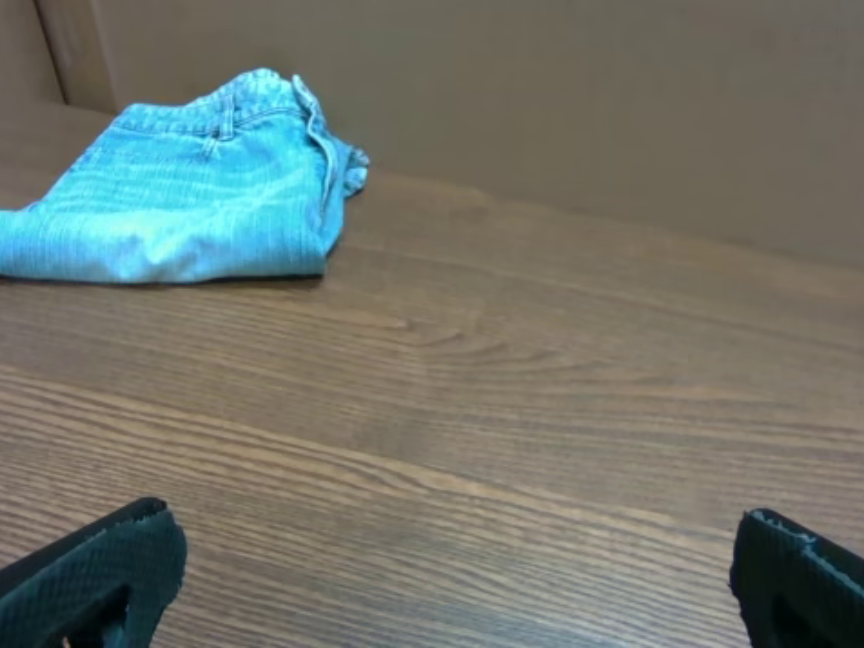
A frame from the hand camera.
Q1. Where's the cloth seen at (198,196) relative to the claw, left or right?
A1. left

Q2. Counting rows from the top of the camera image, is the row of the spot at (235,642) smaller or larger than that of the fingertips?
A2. larger

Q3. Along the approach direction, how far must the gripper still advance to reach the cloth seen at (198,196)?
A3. 37.6 centimetres

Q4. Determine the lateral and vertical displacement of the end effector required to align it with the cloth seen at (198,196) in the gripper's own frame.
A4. 19.9 centimetres left, then 3.9 centimetres down

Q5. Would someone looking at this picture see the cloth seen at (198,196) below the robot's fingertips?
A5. no

